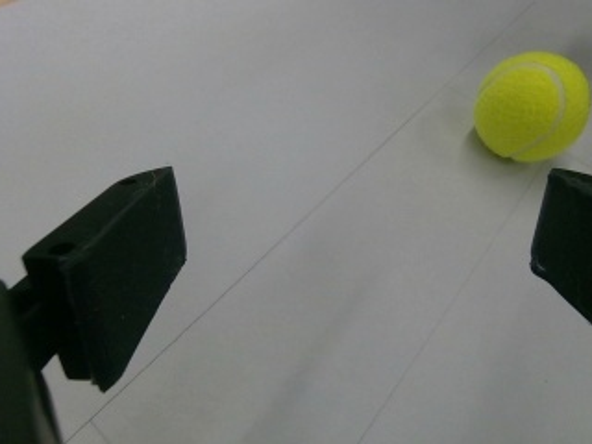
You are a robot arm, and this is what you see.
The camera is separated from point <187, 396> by 0.176 m.
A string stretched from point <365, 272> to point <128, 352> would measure 0.151 m.
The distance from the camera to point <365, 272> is 0.212 m.
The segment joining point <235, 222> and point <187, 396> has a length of 0.090 m.
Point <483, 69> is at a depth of 0.318 m.
